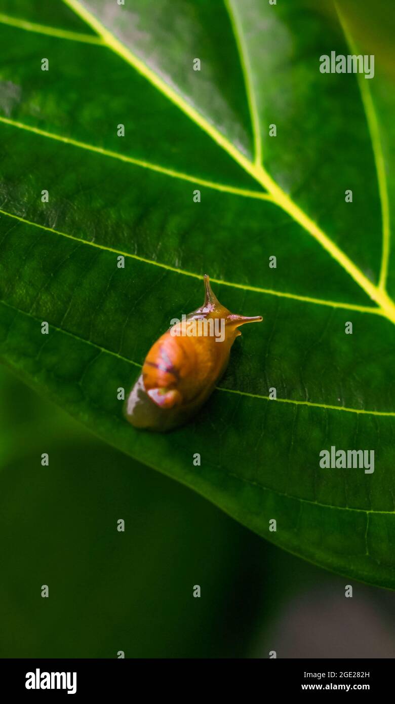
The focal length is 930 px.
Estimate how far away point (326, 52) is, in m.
0.086
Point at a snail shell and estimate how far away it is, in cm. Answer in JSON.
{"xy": [184, 366], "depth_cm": 7.6}
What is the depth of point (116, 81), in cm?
8.4
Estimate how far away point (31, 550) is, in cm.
10.0
